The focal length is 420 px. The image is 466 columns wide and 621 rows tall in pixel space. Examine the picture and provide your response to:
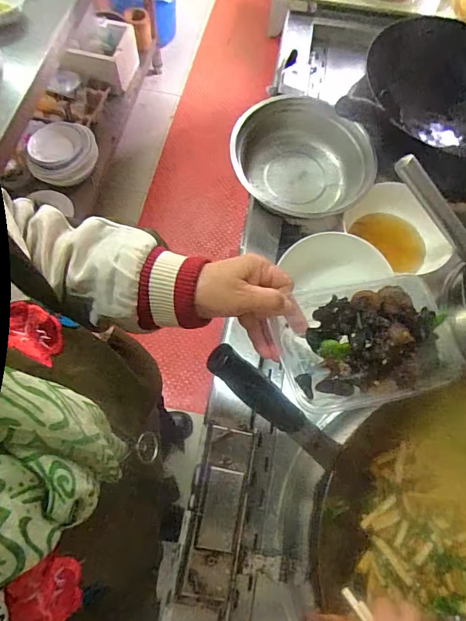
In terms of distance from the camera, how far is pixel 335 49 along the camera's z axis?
3.602ft

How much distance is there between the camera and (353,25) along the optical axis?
104.9 centimetres

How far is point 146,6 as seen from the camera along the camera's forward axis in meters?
1.911

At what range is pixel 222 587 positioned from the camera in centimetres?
53.3

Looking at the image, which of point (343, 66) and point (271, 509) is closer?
point (271, 509)

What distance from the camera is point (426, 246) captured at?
30.56 inches

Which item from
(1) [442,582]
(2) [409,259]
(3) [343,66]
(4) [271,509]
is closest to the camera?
(1) [442,582]

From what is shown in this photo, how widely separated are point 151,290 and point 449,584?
483mm

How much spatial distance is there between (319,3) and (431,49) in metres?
0.340

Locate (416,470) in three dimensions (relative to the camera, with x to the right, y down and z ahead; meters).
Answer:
(0.240, 0.210, 0.546)

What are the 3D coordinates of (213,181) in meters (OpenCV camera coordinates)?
(-0.088, -0.577, 1.866)

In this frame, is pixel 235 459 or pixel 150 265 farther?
pixel 235 459

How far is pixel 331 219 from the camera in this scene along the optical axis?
76.7 cm

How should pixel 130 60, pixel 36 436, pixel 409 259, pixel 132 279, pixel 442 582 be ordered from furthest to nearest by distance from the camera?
pixel 130 60
pixel 409 259
pixel 442 582
pixel 132 279
pixel 36 436

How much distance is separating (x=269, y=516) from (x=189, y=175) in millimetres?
1627

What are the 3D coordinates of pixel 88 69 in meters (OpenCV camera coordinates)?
(-0.616, -1.025, 1.770)

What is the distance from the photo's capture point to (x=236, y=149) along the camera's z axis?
29.41 inches

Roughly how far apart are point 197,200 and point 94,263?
5.156ft

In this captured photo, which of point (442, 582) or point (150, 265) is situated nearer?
point (150, 265)

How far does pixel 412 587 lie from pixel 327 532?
0.114 m

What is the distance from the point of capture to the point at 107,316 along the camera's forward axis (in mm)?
389

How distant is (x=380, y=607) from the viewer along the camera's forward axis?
423mm

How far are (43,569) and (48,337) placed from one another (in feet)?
0.471
